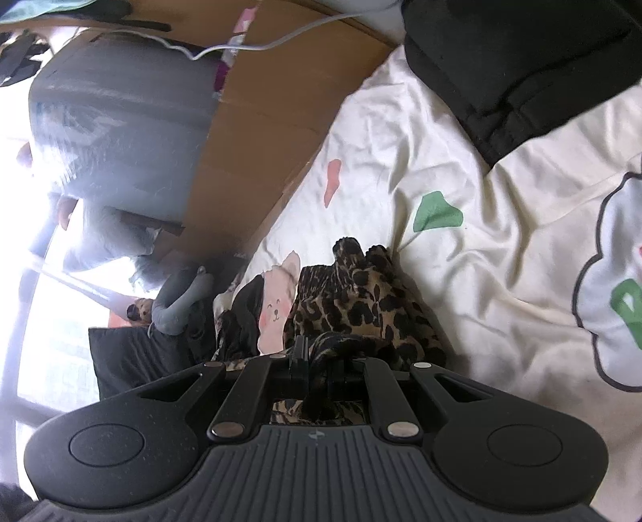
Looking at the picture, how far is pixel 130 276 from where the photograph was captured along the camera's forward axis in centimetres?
96.8

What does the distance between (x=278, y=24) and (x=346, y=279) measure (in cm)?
36.7

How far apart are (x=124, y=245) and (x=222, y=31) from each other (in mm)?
739

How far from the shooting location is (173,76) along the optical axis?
52.9 cm

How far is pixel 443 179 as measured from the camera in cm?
23.6

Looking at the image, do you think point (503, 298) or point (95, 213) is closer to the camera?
point (503, 298)

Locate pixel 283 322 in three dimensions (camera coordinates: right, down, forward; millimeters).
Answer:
(-60, 85, 517)

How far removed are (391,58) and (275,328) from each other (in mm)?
490

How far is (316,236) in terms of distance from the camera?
45.7 cm

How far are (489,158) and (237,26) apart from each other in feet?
1.747

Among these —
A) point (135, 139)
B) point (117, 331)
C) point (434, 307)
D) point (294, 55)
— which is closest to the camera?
point (434, 307)

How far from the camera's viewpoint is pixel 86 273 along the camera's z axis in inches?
38.33

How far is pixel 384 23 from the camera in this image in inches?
12.50

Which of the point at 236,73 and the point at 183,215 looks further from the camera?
the point at 183,215

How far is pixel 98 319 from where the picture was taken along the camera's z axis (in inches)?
38.72

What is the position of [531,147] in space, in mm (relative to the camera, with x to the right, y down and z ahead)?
(155, -91, 161)

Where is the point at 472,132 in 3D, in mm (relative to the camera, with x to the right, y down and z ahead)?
(130, -118, 207)

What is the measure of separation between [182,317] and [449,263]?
33.58 inches

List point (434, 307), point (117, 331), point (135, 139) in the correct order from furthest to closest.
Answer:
point (117, 331)
point (135, 139)
point (434, 307)

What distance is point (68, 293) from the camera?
92.7 centimetres

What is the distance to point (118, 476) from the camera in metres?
0.036

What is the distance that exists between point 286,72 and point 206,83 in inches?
11.42

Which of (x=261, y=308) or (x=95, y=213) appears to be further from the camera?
(x=95, y=213)
